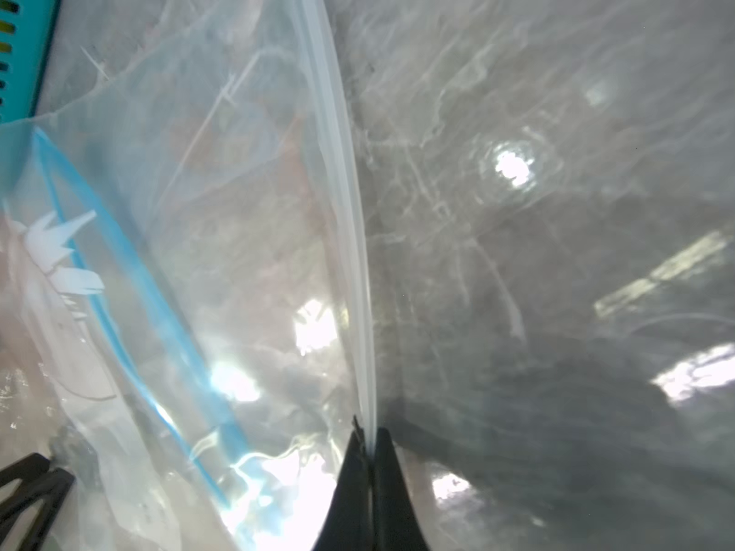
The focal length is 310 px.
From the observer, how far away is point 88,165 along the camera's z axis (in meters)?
0.170

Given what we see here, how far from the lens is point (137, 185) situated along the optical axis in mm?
151

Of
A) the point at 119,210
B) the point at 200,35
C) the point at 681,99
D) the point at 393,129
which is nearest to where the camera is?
the point at 681,99

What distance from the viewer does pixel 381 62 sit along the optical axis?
8.6 centimetres

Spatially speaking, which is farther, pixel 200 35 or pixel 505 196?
pixel 200 35

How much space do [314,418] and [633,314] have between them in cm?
10.1

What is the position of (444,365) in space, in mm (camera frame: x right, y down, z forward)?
(22, 24, 90)

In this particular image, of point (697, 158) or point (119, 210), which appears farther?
point (119, 210)

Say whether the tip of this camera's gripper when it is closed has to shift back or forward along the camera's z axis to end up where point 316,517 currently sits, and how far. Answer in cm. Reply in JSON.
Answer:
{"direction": "forward", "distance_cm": 2.7}

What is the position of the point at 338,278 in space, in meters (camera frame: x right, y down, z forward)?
(-0.010, 0.001, 0.103)

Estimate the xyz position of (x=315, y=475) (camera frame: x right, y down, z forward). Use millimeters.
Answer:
(-20, 72, 121)

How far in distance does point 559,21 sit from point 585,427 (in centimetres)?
8.7

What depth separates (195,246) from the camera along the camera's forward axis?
0.136 metres

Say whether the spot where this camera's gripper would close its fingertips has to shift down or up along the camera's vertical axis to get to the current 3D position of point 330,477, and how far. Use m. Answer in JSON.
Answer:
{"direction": "down", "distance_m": 0.022}

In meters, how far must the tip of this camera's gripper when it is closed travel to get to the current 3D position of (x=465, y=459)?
0.027

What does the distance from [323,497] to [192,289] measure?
9.9cm

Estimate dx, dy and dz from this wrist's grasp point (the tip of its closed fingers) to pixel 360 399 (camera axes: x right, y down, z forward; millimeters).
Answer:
(-4, -10, 9)

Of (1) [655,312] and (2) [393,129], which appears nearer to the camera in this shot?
(1) [655,312]

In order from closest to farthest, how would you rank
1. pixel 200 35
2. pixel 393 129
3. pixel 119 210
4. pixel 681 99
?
pixel 681 99 → pixel 393 129 → pixel 200 35 → pixel 119 210

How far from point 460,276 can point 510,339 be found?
20 millimetres

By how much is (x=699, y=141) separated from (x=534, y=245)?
1.32 inches

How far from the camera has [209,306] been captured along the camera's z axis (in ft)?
0.449

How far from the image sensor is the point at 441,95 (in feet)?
0.262

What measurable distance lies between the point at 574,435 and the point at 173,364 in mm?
167

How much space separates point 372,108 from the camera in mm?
90

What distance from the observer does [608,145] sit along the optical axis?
6.5 cm

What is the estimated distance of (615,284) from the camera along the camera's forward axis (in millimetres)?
68
